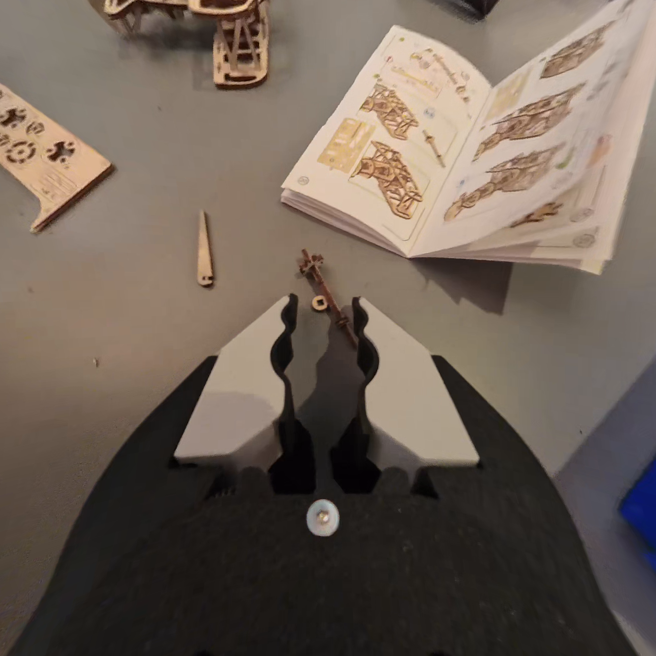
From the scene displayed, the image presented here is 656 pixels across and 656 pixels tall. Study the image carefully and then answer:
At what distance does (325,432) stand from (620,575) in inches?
5.83

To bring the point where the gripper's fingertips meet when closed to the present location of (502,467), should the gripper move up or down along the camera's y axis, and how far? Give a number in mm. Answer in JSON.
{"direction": "down", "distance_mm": 46}

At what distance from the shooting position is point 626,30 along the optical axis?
133 mm

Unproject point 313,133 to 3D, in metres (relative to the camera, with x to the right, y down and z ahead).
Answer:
(-0.011, -0.141, 0.199)

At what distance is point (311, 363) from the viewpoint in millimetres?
153

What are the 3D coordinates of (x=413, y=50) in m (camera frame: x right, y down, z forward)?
(0.062, -0.199, 0.198)

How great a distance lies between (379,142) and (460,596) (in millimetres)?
207

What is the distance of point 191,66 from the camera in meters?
0.216

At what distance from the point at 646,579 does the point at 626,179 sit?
178 millimetres

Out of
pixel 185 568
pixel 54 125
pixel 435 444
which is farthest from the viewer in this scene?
pixel 54 125

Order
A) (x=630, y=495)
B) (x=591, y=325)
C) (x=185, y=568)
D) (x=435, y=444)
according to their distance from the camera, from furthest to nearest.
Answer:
1. (x=591, y=325)
2. (x=630, y=495)
3. (x=435, y=444)
4. (x=185, y=568)

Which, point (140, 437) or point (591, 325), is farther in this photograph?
point (591, 325)

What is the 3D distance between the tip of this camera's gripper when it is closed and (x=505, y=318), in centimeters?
10.5

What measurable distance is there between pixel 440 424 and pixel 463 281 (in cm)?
12.2

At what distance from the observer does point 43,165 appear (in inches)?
7.20

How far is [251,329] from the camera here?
10.7cm

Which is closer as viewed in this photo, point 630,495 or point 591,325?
point 630,495

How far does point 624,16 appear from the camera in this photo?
13.9 cm

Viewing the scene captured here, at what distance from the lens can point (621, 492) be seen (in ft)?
0.443

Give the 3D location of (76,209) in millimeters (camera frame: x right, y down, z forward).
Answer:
(-163, -76, 178)

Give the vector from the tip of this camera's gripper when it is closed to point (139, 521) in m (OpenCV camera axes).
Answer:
(-0.035, 0.052, -0.100)

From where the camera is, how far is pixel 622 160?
0.116m

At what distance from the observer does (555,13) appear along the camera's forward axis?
239mm

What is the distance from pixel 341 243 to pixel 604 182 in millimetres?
122

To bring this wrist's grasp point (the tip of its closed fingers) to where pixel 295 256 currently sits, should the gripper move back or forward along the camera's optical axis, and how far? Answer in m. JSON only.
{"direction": "forward", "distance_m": 0.019}

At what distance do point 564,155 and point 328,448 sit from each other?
16.7cm

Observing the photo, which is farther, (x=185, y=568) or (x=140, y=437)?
(x=140, y=437)
